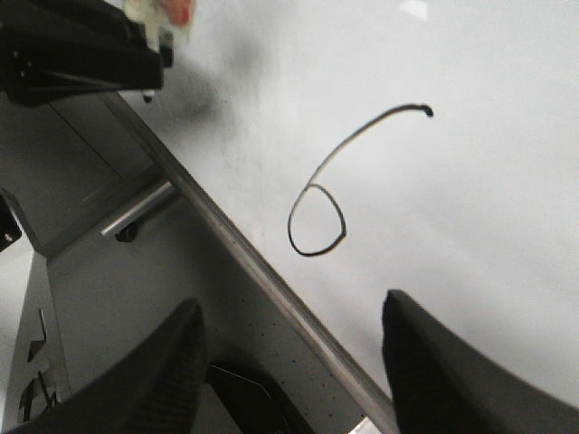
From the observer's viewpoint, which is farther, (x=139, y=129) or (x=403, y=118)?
(x=139, y=129)

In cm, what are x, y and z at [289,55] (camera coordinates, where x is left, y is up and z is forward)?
(0.2, 8.7, 25.5)

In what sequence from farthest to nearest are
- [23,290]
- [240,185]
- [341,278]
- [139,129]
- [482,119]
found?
[23,290], [139,129], [240,185], [341,278], [482,119]

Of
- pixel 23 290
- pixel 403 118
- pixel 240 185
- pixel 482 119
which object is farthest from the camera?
pixel 23 290

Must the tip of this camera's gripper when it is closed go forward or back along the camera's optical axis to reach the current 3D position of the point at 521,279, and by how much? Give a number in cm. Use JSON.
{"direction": "forward", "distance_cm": 6.7}

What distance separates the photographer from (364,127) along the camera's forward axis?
0.23 meters

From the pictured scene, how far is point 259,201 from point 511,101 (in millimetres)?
168

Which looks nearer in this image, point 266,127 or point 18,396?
point 266,127

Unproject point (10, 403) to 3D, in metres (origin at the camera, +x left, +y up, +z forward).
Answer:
(0.314, -0.218, 0.494)

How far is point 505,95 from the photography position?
0.577 feet

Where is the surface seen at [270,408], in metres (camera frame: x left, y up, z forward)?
(0.054, -0.472, 1.049)

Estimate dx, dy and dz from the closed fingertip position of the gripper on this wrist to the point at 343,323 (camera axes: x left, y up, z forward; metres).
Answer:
(-0.029, -0.037, 0.145)

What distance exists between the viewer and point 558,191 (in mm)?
168

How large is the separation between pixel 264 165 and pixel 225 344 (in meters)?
1.06

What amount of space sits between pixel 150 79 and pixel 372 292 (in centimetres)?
16.1

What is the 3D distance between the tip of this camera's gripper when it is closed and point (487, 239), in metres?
0.11

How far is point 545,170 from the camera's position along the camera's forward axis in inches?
6.70

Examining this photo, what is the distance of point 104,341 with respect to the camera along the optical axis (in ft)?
4.50

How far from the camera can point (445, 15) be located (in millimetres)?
188

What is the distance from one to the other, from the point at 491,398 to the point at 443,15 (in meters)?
0.17

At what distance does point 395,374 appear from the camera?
4.10 inches

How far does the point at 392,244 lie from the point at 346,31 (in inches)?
4.36

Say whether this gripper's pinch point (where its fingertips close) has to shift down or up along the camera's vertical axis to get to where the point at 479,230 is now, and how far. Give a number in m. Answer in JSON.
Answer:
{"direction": "up", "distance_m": 0.022}

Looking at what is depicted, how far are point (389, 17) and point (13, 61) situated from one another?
0.555ft

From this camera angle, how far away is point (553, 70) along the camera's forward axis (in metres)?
0.16

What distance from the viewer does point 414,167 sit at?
0.686 feet
